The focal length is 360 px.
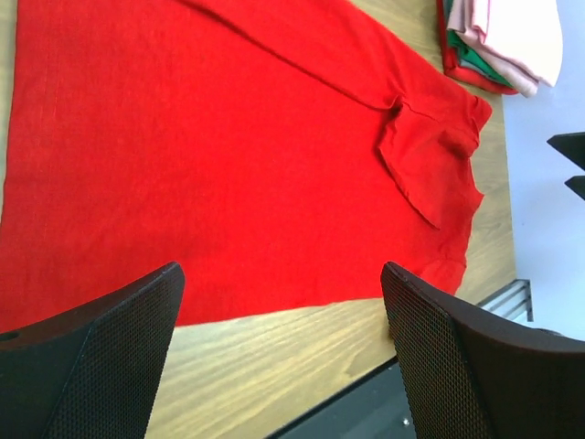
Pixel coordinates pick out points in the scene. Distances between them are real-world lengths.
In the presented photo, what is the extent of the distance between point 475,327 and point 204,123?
255mm

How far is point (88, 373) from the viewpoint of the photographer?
0.268 feet

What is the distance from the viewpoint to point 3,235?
0.650 ft

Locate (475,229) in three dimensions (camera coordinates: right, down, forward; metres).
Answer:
(0.312, 0.009, 0.614)

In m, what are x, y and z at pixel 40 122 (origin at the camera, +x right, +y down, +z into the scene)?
(-0.151, -0.061, 0.211)

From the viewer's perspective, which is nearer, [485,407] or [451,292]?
[485,407]

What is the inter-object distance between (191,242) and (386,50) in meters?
0.343

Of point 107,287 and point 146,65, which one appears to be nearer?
point 107,287

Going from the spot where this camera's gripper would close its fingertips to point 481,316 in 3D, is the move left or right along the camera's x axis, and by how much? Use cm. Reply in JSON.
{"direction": "right", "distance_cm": 5.2}

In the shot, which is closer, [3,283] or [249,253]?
[3,283]

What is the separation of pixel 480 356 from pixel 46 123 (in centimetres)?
24.9

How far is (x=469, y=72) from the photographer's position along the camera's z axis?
567mm

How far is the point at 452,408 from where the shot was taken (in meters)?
0.083

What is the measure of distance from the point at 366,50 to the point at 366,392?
0.396 metres

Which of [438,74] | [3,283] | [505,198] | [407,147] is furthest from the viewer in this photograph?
[505,198]

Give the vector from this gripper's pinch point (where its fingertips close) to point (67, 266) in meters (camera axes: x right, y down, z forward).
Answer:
(-0.134, 0.007, 0.069)

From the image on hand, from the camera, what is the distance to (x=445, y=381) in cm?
8.7

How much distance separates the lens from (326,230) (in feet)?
1.216

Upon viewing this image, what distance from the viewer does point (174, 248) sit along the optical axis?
265mm

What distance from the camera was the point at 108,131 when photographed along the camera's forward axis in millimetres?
236

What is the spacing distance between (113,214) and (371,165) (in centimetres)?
29.0

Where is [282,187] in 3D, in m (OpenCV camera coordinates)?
(-0.011, -0.033, 0.334)

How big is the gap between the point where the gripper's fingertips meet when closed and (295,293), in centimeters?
19.8

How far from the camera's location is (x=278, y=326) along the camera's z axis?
329mm

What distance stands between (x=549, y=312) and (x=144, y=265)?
821 mm

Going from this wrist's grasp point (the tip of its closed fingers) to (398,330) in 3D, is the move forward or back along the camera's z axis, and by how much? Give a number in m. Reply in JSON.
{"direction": "back", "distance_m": 0.023}

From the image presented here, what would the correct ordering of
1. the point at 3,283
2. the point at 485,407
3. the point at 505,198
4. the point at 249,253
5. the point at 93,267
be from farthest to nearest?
the point at 505,198
the point at 249,253
the point at 93,267
the point at 3,283
the point at 485,407
